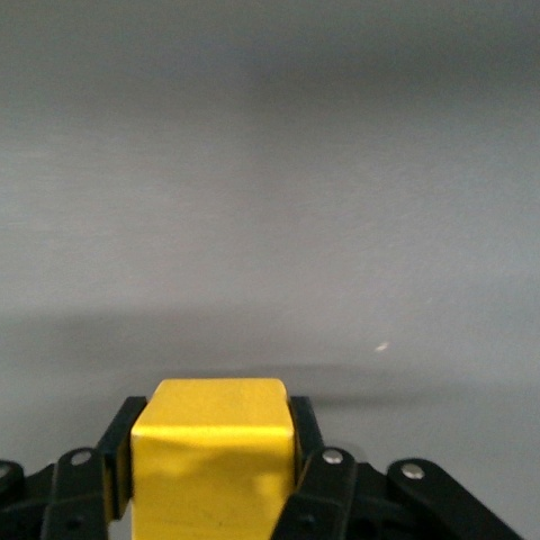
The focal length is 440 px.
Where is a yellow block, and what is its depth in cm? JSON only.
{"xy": [213, 439], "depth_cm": 12.3}
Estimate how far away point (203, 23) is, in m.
0.22
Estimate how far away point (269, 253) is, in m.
0.23
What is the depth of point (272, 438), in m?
0.12
